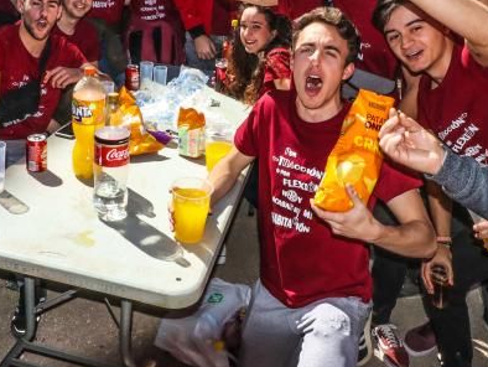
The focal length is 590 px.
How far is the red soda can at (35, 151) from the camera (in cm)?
298.4
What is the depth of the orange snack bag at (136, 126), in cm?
337.7
